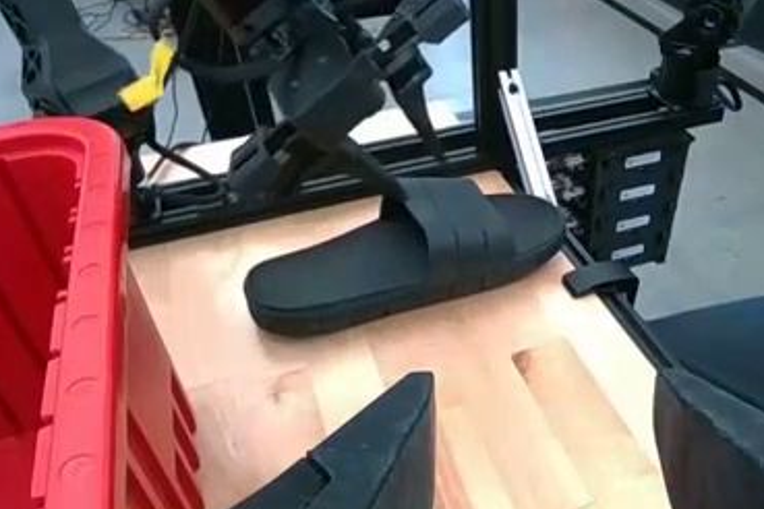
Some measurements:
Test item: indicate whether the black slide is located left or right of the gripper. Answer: Left
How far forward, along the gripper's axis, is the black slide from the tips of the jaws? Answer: About 0.403 m
